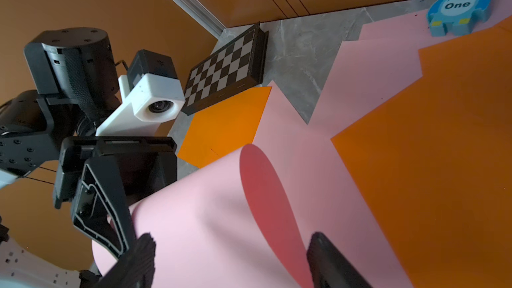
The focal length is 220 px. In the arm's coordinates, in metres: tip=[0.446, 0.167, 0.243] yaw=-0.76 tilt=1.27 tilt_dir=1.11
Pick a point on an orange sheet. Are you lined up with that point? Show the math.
Orange sheet: at (450, 157)
Going straight down, the gripper lands at: (395, 285)
Offset right in the image ~ 0.093 m
Offset up in the image ~ 0.098 m
Image right, in the arm's axes = (cos(yaw), sin(yaw)) = (cos(-0.76), sin(-0.76)) = (0.725, -0.689)
Image up, in the arm's axes = (-sin(yaw), cos(yaw)) = (0.689, 0.725)
Move = offset right * image right + offset up * image up = 0.093 * (0.725, -0.689) + 0.098 * (0.689, 0.725) = (0.135, 0.007) m
Target = tip + move = (0.446, 0.167) + (0.135, 0.007) = (0.581, 0.174) m
Length of the move = sqrt(0.135**2 + 0.007**2) = 0.135 m
Lined up (within 0.02 m)? 0.135 >= 0.02, so no
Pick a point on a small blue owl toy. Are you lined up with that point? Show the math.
Small blue owl toy: at (461, 7)
Going straight down, the gripper lands at: (395, 285)
Offset right in the image ~ 0.179 m
Offset up in the image ~ 0.243 m
Image right, in the arm's axes = (cos(yaw), sin(yaw)) = (cos(-0.76), sin(-0.76)) = (0.725, -0.689)
Image up, in the arm's axes = (-sin(yaw), cos(yaw)) = (0.689, 0.725)
Move = offset right * image right + offset up * image up = 0.179 * (0.725, -0.689) + 0.243 * (0.689, 0.725) = (0.297, 0.053) m
Target = tip + move = (0.446, 0.167) + (0.297, 0.053) = (0.743, 0.220) m
Length of the move = sqrt(0.297**2 + 0.053**2) = 0.302 m
Lined up (within 0.02 m)? 0.302 >= 0.02, so no
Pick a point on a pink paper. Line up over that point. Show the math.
Pink paper: at (406, 28)
Going straight down, the gripper lands at: (395, 285)
Offset right in the image ~ 0.132 m
Offset up in the image ~ 0.280 m
Image right, in the arm's axes = (cos(yaw), sin(yaw)) = (cos(-0.76), sin(-0.76)) = (0.725, -0.689)
Image up, in the arm's axes = (-sin(yaw), cos(yaw)) = (0.689, 0.725)
Move = offset right * image right + offset up * image up = 0.132 * (0.725, -0.689) + 0.280 * (0.689, 0.725) = (0.289, 0.112) m
Target = tip + move = (0.446, 0.167) + (0.289, 0.112) = (0.735, 0.279) m
Length of the move = sqrt(0.289**2 + 0.112**2) = 0.310 m
Lined up before moving (within 0.02 m)? 0.310 >= 0.02, so no
